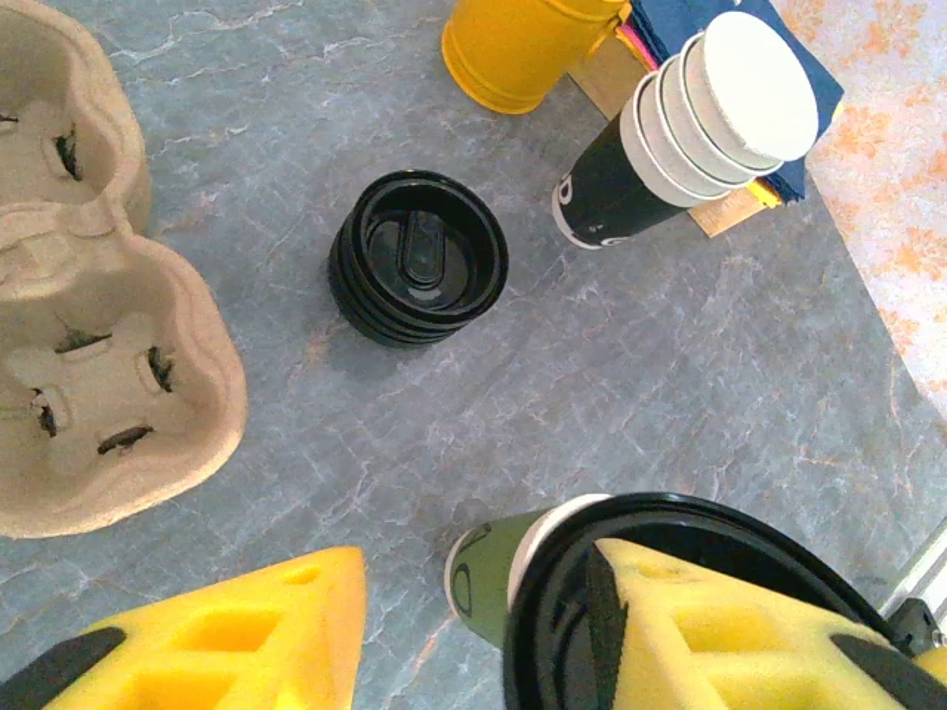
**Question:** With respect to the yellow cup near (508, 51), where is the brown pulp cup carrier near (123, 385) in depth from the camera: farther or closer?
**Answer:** closer

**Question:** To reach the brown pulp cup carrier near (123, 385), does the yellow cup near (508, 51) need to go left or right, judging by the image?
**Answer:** left

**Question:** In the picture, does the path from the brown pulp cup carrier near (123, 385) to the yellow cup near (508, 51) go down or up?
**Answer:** up

